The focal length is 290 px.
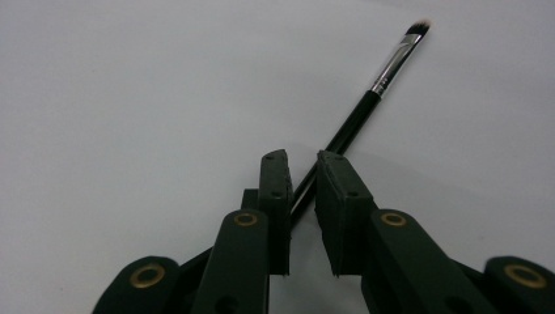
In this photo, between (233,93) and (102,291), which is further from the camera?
(233,93)

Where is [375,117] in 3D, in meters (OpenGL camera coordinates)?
(0.043, 0.018, -0.125)

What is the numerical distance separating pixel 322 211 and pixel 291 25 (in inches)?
4.16

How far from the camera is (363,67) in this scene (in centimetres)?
13.6

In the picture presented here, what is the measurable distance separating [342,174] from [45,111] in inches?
5.68

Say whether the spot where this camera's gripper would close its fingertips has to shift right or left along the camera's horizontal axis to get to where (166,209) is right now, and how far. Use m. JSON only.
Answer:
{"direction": "left", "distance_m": 0.053}

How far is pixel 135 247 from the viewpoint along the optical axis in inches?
4.33

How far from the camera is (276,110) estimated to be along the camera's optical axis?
12.9cm

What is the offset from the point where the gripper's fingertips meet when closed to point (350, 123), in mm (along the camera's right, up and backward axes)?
(23, 21, -11)

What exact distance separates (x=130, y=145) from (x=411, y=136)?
0.123 m

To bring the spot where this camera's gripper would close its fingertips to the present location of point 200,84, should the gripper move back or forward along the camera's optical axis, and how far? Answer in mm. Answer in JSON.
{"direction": "forward", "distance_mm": 25}

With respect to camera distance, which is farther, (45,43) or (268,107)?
(45,43)

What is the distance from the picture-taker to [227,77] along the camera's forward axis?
5.42 inches

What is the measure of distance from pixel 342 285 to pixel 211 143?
0.077 meters

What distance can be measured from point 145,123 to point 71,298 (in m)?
0.074

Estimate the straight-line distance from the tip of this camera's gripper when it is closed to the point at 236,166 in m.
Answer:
0.027

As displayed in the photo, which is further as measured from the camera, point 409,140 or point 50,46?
point 50,46

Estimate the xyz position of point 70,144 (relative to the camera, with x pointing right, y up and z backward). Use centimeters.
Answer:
(-9.4, 0.6, -12.9)

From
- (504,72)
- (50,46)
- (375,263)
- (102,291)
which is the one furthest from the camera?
(50,46)

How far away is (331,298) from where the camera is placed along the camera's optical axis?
10.0 centimetres

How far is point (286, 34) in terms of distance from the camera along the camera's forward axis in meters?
0.146

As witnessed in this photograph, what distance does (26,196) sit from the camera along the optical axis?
120 millimetres

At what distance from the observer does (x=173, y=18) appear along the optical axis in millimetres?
155

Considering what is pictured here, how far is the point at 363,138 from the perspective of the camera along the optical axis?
122 millimetres

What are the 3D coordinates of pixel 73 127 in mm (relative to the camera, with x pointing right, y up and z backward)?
(-95, 14, -132)

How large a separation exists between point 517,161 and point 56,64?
22.0 centimetres

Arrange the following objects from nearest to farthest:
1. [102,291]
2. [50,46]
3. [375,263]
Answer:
1. [375,263]
2. [102,291]
3. [50,46]
